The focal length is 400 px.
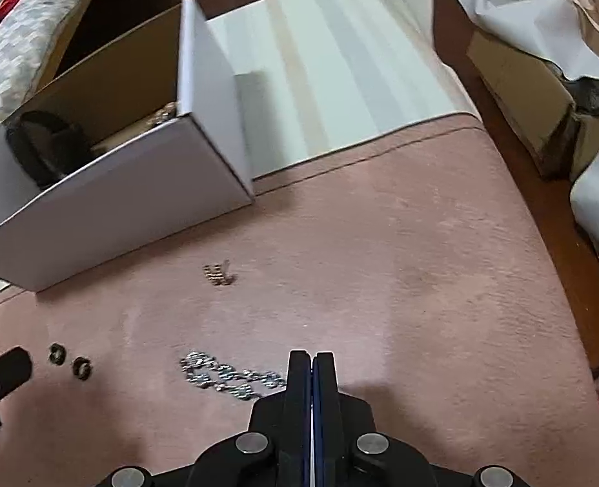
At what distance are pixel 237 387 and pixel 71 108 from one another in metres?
0.228

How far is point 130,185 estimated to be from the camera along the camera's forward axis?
172mm

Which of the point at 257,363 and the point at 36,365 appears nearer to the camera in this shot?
the point at 257,363

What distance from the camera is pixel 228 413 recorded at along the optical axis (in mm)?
163

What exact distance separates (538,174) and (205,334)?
25.84 inches

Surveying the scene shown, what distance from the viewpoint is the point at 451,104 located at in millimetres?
199

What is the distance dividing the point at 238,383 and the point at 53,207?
0.123 metres

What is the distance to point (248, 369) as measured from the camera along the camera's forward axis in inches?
6.66

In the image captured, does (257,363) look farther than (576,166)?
No

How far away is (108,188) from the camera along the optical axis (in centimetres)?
17.0

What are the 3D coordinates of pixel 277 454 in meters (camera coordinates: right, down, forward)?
(-0.005, 0.045, 0.076)

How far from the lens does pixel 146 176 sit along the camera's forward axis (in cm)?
17.0

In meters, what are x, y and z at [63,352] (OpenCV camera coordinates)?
(-0.143, 0.064, 0.204)

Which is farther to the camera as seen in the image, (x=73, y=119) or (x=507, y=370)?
(x=73, y=119)

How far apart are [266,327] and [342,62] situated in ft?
0.560

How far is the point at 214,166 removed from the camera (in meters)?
0.175

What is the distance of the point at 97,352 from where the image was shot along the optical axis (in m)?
0.198
